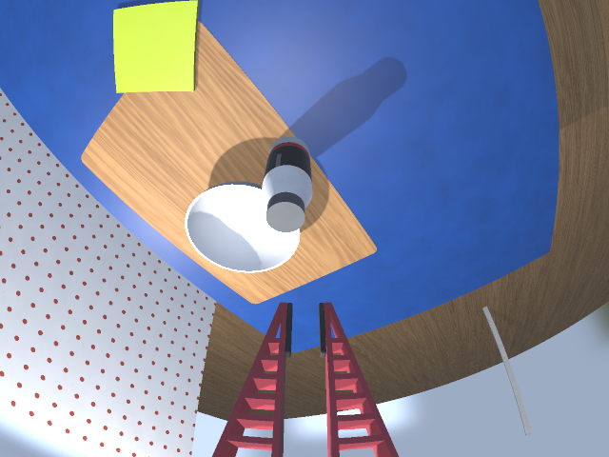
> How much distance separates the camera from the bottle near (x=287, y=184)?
8.7 in
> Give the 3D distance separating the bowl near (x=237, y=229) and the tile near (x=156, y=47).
9.4 in
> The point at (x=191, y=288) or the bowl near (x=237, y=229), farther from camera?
The point at (x=191, y=288)
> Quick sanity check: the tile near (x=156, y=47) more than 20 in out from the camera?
No
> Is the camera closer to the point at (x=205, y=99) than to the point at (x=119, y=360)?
Yes
